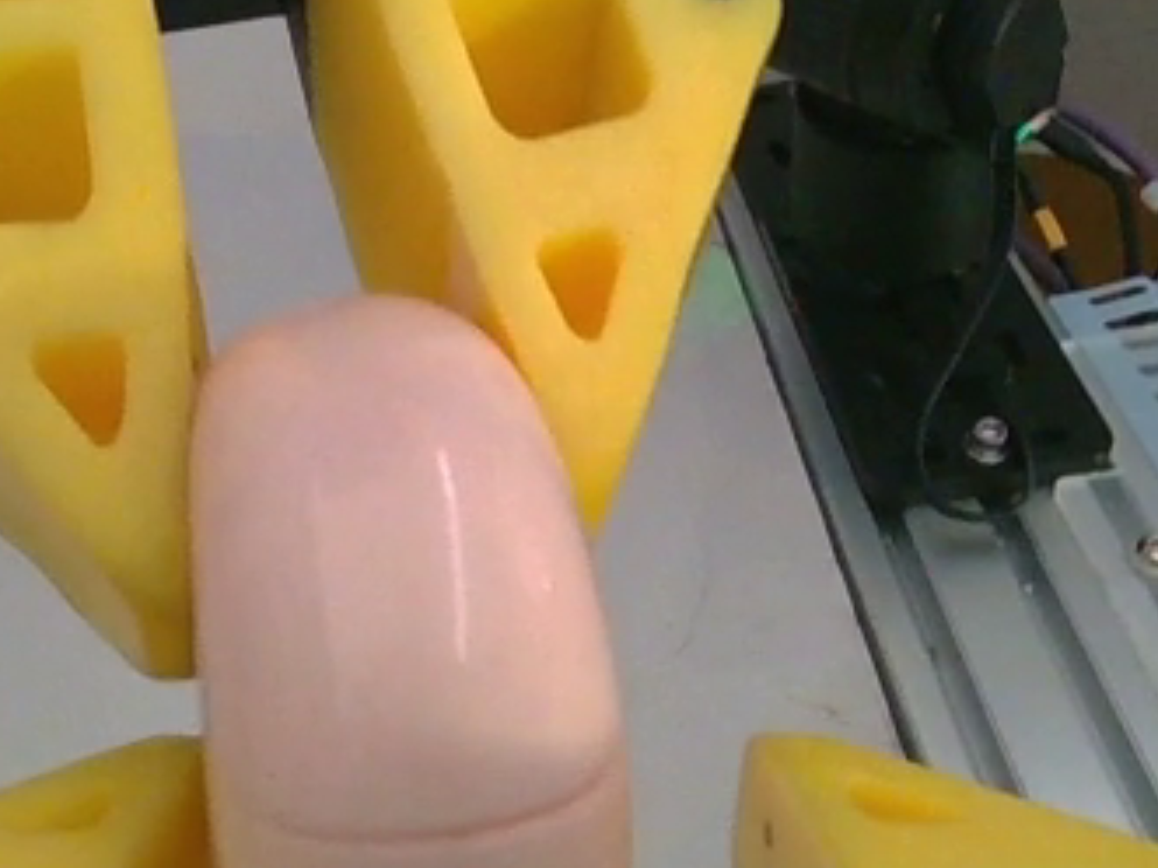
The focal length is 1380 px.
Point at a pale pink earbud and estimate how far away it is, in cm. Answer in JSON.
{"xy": [400, 628], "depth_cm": 6.5}
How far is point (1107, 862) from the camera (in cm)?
7.0
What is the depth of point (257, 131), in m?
0.55
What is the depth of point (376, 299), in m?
0.08
